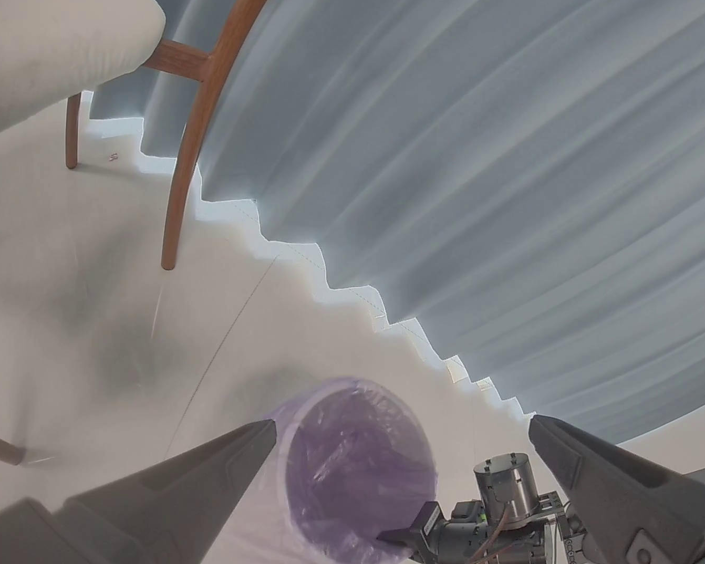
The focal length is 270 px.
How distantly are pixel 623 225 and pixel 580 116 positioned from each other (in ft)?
0.916

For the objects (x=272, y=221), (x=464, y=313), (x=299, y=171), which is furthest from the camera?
(x=464, y=313)

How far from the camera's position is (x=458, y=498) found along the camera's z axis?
59.0 cm

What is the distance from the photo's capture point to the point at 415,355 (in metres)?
0.813

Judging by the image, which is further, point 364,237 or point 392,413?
point 364,237

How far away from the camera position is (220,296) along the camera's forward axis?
537 mm

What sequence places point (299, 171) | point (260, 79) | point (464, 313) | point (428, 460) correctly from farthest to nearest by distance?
1. point (464, 313)
2. point (299, 171)
3. point (260, 79)
4. point (428, 460)

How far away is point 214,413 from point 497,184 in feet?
2.274

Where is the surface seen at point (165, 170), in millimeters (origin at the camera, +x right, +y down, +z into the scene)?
(-462, -266, 581)

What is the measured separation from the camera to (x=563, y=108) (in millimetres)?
309

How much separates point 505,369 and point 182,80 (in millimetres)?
1155

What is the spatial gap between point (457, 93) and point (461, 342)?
65.1 centimetres

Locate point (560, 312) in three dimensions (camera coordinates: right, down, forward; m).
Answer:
(0.588, 0.087, 0.636)

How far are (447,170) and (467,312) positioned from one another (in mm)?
437

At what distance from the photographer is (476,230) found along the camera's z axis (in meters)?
0.586

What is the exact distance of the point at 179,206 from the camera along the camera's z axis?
0.380 m

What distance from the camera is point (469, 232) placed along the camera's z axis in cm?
59.9

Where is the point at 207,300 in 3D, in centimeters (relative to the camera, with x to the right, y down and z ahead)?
(-28.7, 3.5, 51.4)

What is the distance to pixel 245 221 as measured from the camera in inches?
26.31

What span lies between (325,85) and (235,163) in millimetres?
243

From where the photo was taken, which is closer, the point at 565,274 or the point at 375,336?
the point at 565,274

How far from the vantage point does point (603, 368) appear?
714mm

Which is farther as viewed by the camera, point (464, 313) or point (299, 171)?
point (464, 313)
